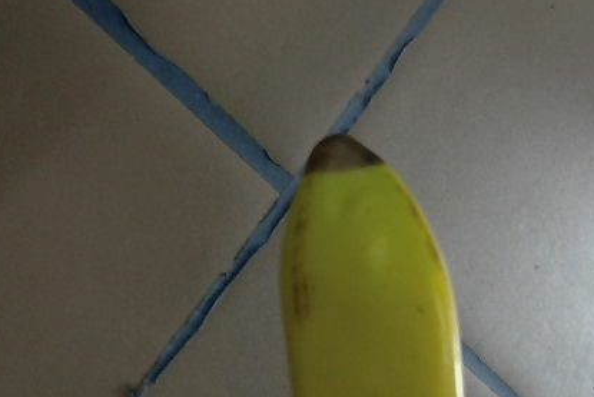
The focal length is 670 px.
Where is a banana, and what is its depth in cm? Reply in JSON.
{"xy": [369, 311], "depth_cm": 12.9}
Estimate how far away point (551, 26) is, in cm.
39.9
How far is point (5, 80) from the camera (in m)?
0.229
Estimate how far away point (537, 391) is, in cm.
48.3
